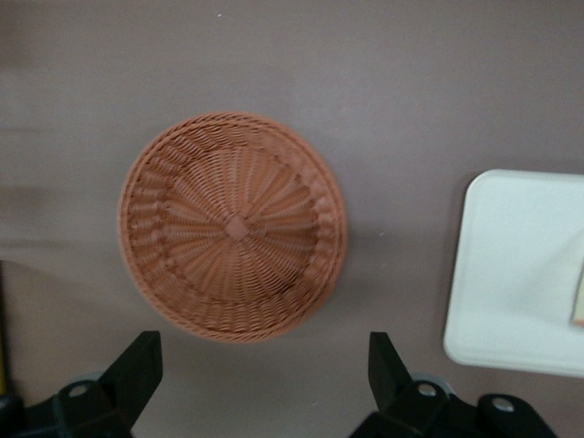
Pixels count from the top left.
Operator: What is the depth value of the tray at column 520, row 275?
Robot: Depth: 47.0 centimeters.
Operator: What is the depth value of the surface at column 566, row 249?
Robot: Depth: 46.0 centimeters.
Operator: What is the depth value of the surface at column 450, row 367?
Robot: Depth: 50.2 centimeters.
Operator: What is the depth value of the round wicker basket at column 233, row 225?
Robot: Depth: 48.3 centimeters.
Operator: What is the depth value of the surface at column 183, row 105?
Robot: Depth: 47.9 centimeters.
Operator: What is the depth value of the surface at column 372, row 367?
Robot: Depth: 14.1 centimeters.
